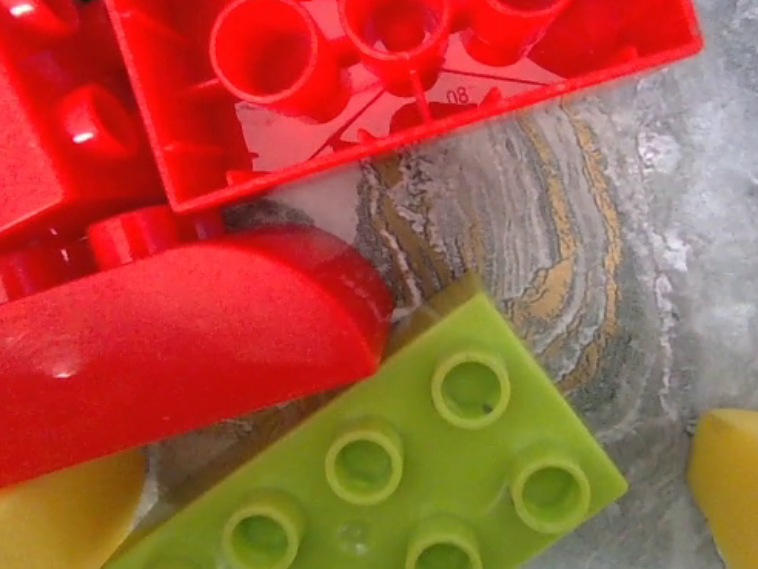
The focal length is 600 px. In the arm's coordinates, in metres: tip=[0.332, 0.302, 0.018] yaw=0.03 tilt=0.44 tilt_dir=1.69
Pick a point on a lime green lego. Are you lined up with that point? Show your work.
Lime green lego: pixel (452, 463)
Going straight down, the gripper lands at: (418, 436)
Error right in the picture ≈ 0.005 m
Error up in the picture ≈ 0.004 m
Picture right, in the arm's axes = (cos(yaw), sin(yaw)) = (cos(0.03), sin(0.03)) = (1.000, 0.030)
Picture up, in the arm's axes = (-sin(yaw), cos(yaw)) = (-0.030, 1.000)
Move = error right × picture right + error up × picture up = 0.005 × (1.000, 0.030) + 0.004 × (-0.030, 1.000) = (0.005, 0.004) m
Goal = tip + move = (0.332, 0.302) + (0.005, 0.004) = (0.337, 0.306) m
Length of the move = √(0.005² + 0.004²) = 0.006 m
Lined up (within 0.02 m)? 0.006 < 0.02, so yes
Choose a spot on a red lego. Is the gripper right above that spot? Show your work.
Red lego: pixel (185, 335)
Going straight down, the gripper lands at: (418, 436)
Error right in the picture ≈ -0.023 m
Error up in the picture ≈ 0.023 m
Picture right, in the arm's axes = (cos(yaw), sin(yaw)) = (cos(0.03), sin(0.03)) = (1.000, 0.030)
Picture up, in the arm's axes = (-sin(yaw), cos(yaw)) = (-0.030, 1.000)
Move = error right × picture right + error up × picture up = -0.023 × (1.000, 0.030) + 0.023 × (-0.030, 1.000) = (-0.024, 0.022) m
Goal = tip + move = (0.332, 0.302) + (-0.024, 0.022) = (0.308, 0.324) m
Length of the move = √((-0.024)² + 0.022²) = 0.033 m
Lined up (within 0.02 m)? 0.033 ≥ 0.02, so no
